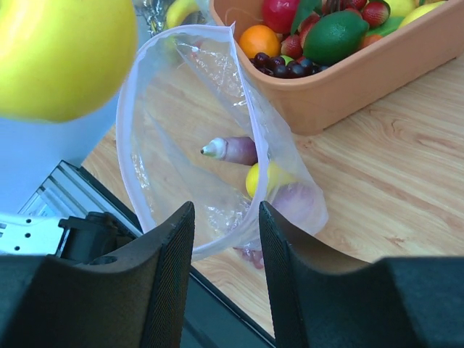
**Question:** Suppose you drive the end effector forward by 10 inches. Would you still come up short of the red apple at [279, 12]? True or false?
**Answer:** True

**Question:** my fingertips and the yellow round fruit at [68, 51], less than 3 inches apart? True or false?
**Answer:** False

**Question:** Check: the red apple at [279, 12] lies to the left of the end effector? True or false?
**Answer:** False

